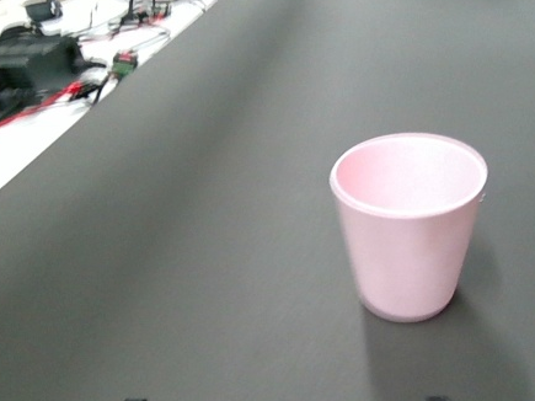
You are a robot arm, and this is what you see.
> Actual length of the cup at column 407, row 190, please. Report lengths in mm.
around 102 mm
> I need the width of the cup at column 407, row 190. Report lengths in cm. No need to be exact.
around 7 cm
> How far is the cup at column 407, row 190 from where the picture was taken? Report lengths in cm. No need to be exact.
around 27 cm
